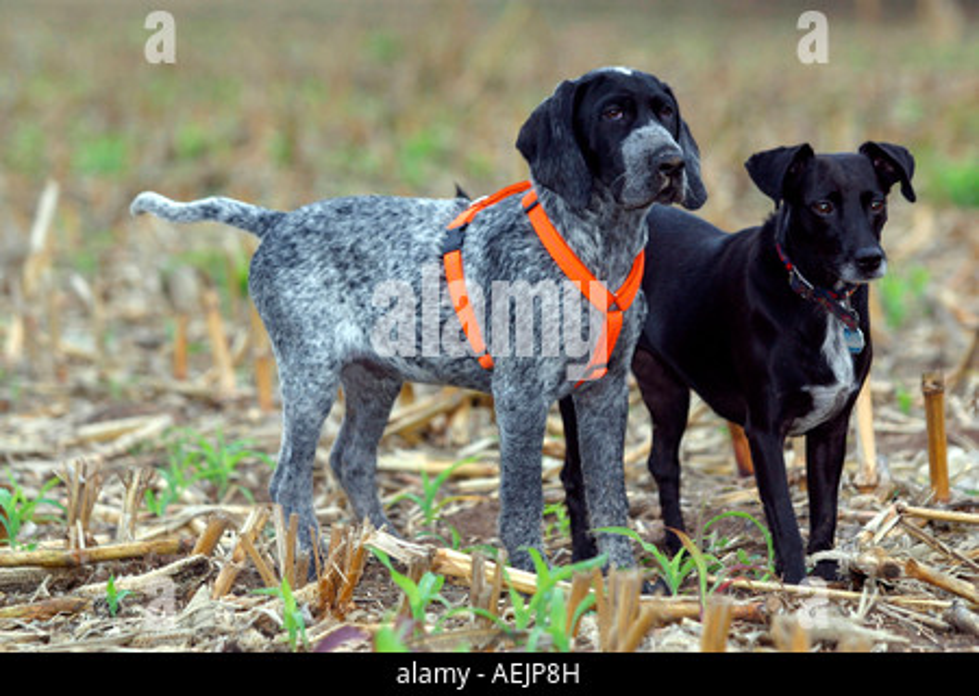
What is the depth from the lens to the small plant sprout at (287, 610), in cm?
385.0
